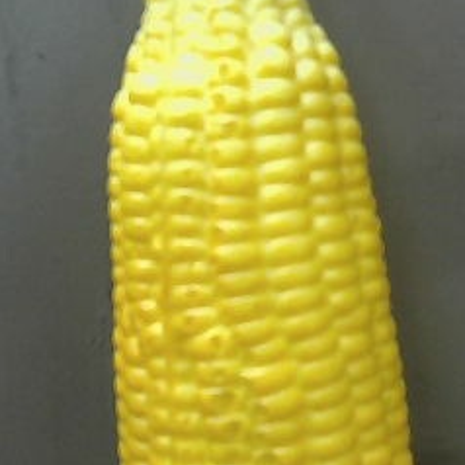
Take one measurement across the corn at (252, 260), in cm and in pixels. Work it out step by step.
True span ≈ 4.3 cm
Edge pixels: (112, 275), (383, 248)
Span in pixels = √((383 - 112)² + (275 - 248)²) = 272 px
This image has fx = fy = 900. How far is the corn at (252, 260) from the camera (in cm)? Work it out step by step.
Depth = focal length × true span / span in pixels = 900 × 4.3 / 272 = 14.2 cm
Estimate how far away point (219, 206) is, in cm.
13.2
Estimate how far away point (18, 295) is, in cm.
17.8
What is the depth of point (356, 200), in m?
0.141
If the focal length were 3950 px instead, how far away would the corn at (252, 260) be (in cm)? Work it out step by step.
Depth = focal length × true span / span in pixels = 3950 × 4.3 / 272 = 62.4 cm
